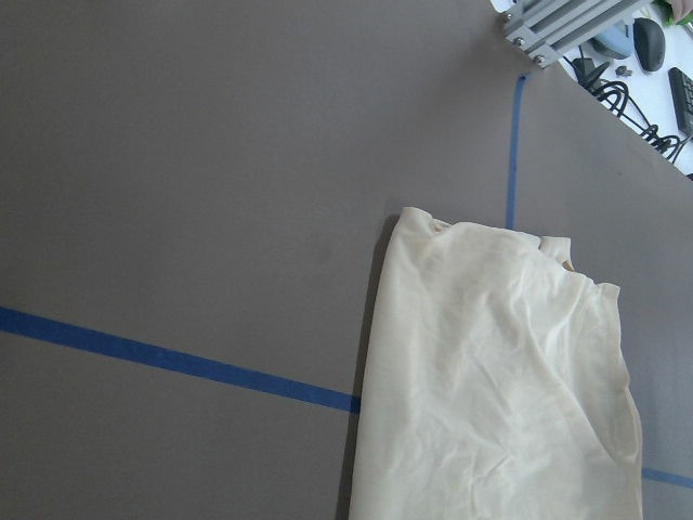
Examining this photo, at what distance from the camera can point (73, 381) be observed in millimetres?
227

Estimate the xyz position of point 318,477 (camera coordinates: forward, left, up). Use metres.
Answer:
(0.286, 0.016, -0.121)

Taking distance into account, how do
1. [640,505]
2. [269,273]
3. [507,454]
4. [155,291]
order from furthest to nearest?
1. [640,505]
2. [507,454]
3. [269,273]
4. [155,291]

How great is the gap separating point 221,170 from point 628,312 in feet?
1.471

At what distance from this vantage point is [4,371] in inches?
8.41

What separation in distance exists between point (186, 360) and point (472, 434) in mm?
199

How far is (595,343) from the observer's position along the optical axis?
18.61 inches

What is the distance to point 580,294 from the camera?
1.527 feet

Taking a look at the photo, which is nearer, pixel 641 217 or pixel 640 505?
pixel 640 505

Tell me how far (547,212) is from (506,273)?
13.8 cm

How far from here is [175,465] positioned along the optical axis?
24.4cm

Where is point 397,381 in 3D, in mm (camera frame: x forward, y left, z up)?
(318, -32, -75)

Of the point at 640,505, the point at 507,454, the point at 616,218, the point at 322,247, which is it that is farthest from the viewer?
the point at 616,218

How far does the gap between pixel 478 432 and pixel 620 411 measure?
8.14 inches

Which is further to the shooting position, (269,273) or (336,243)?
(336,243)

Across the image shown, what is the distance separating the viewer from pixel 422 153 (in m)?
0.397

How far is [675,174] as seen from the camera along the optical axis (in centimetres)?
67.4

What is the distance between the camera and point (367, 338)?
1.079ft

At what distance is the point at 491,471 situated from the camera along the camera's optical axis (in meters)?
0.345

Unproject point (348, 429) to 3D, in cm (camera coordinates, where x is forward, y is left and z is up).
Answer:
(30.4, -0.1, -10.0)

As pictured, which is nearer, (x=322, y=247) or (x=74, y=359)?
(x=74, y=359)

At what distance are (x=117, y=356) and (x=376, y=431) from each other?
0.500 feet
